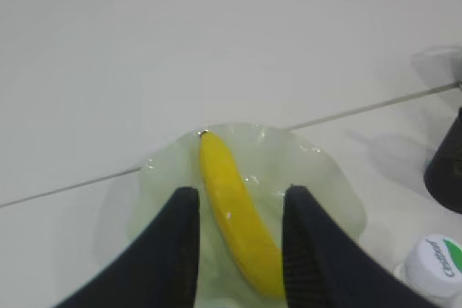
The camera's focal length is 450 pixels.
Operator: how far are the fingertips from the bottle cap (metres)?
Robot: 0.182
Operator: how far are the fingertips from the banana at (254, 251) (metres)?
Robot: 0.300
